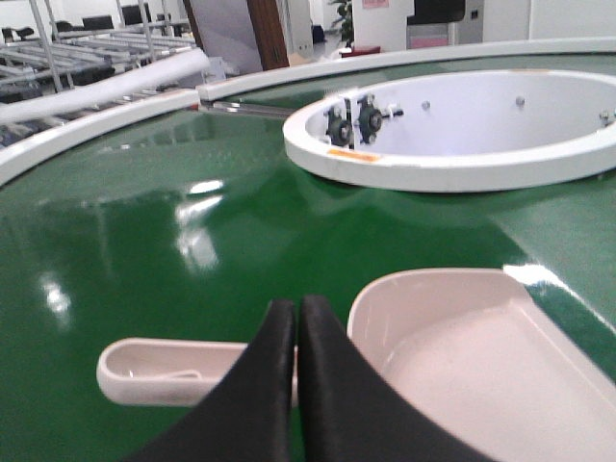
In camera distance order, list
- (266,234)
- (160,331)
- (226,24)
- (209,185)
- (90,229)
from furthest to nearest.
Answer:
1. (226,24)
2. (209,185)
3. (90,229)
4. (266,234)
5. (160,331)

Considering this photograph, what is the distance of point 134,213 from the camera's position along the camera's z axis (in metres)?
0.644

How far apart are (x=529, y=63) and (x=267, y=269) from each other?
122.4cm

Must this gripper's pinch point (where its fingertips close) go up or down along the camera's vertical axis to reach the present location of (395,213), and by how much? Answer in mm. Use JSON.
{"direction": "up", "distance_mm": 30}

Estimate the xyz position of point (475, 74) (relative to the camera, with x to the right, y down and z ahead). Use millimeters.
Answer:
(398, -307, 1059)

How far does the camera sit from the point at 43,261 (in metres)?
0.543

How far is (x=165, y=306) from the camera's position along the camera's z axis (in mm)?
431

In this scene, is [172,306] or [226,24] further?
[226,24]

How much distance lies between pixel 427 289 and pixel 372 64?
1354 mm

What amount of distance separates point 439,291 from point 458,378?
64 millimetres

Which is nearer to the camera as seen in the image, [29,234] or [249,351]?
[249,351]

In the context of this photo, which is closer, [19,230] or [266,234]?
[266,234]

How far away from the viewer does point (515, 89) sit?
1021 mm

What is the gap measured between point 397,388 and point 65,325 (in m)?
0.289

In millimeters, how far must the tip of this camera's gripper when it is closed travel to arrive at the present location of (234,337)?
274

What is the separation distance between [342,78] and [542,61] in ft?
1.856

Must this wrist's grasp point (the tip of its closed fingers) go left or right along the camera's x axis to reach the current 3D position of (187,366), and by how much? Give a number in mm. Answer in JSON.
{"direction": "left", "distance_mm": 56}

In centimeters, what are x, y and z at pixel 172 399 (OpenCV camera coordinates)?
(-6.1, 9.3, 23.9)

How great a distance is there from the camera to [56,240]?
1.951ft

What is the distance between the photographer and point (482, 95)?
106.0 cm

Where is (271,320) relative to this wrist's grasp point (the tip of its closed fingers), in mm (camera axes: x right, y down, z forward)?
(-6, -6, -16)

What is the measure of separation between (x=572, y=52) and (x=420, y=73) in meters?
0.444

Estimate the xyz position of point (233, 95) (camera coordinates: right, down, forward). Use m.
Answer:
(-0.185, -0.347, 1.408)

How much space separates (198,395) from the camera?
0.233 meters

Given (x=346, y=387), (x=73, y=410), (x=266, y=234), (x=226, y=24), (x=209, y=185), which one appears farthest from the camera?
(x=226, y=24)

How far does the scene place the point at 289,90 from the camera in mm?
1374

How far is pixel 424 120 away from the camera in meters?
1.102
